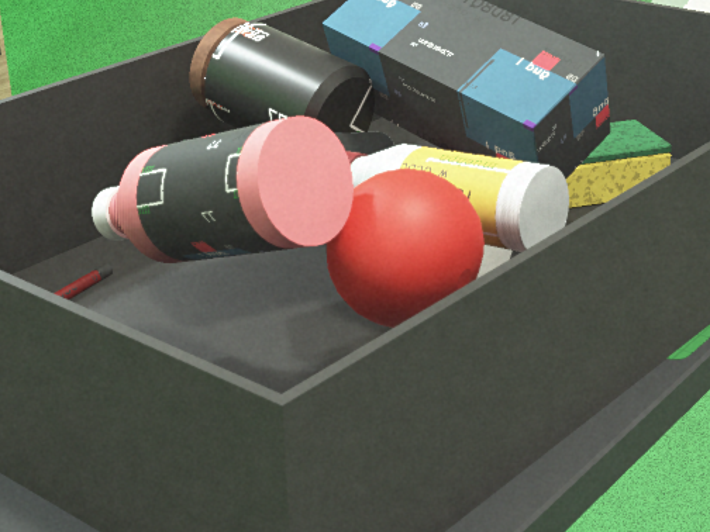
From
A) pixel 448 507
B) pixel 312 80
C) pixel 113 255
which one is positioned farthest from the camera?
pixel 113 255

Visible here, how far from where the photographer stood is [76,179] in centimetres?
93.2

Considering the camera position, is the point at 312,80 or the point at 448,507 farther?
the point at 312,80

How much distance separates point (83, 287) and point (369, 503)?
35.1 cm

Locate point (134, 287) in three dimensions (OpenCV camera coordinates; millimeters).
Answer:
(-143, 14, 887)

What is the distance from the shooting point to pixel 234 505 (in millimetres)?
573

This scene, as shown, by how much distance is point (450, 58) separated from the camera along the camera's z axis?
861mm

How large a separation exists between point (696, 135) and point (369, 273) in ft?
1.528

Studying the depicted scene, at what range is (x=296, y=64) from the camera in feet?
2.911

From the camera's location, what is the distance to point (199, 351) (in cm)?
80.9

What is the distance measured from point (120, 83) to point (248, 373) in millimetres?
263

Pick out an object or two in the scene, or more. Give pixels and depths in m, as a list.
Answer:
- bottle [233, 193]: 0.654 m
- box [472, 72]: 0.850 m
- jar [276, 79]: 0.887 m

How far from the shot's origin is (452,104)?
859 millimetres

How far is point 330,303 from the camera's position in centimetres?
86.0

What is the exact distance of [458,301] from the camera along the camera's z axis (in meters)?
0.604

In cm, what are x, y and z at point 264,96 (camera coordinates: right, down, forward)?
(-5.9, -11.1, 89.0)

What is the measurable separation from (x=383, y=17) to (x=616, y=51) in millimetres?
253
